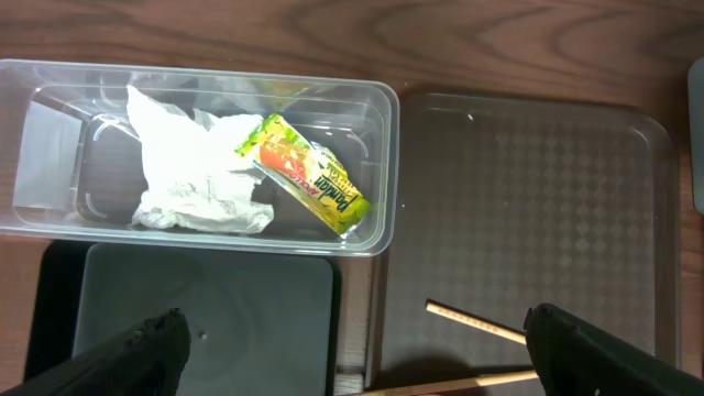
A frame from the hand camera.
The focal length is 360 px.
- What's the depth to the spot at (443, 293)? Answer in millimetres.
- about 356 millimetres
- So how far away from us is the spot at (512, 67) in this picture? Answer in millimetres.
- about 385 millimetres
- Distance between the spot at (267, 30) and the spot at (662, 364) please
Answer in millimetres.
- about 416 millimetres
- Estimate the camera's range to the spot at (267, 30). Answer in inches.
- about 15.2 inches
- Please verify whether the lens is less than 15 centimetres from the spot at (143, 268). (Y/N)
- N
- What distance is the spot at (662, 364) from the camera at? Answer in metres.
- about 0.062 metres
